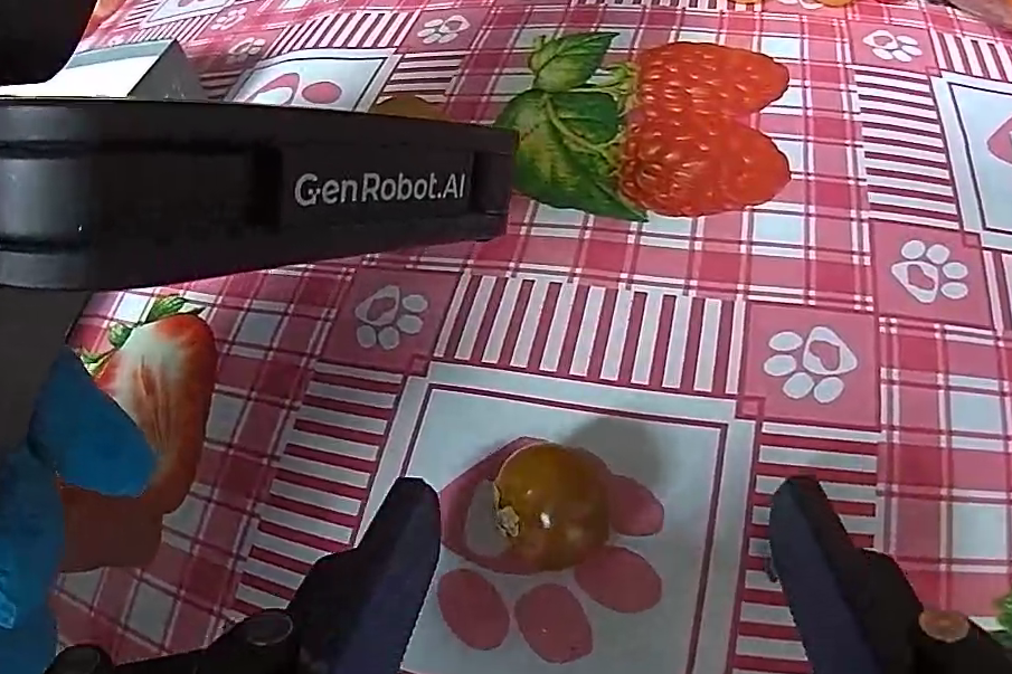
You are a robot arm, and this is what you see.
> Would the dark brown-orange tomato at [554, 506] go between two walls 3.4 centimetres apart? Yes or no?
yes
